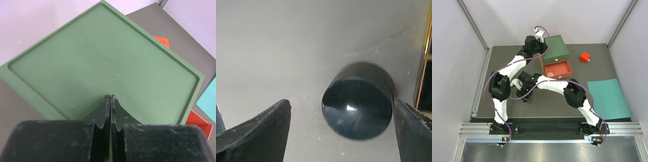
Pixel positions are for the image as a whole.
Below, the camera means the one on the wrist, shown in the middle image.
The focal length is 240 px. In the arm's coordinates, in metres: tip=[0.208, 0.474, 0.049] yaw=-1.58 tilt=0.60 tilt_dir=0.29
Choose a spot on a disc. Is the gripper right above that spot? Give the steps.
Disc: at (357, 110)
Spot straight below the gripper: (342, 103)
Offset right in the picture ≈ 0.010 m
Offset up in the picture ≈ -0.004 m
Picture right, in the arm's axes = (cos(yaw), sin(yaw)) = (cos(-1.58), sin(-1.58)) = (-0.009, -1.000)
Picture up, in the arm's axes = (-sin(yaw), cos(yaw)) = (1.000, -0.009)
Move = offset right × picture right + offset up × picture up = 0.010 × (-0.009, -1.000) + (-0.004) × (1.000, -0.009) = (-0.004, -0.010) m
Target = tip + move = (0.208, 0.474) + (-0.004, -0.010) = (0.204, 0.464) m
Distance to move = √((-0.004)² + (-0.010)²) = 0.011 m
Lined up (within 0.02 m)? 0.011 < 0.02, so yes
